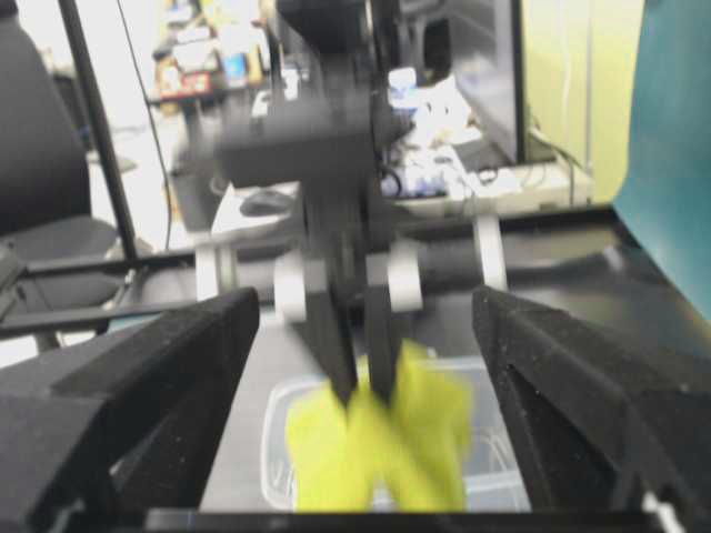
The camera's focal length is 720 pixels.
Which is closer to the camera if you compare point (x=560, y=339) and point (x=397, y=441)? Point (x=560, y=339).
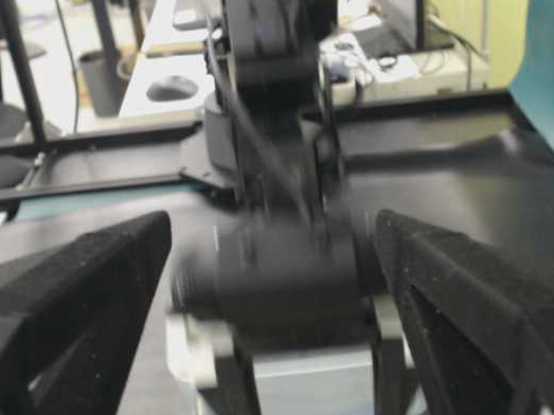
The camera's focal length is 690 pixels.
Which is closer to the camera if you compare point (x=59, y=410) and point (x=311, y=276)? Point (x=59, y=410).
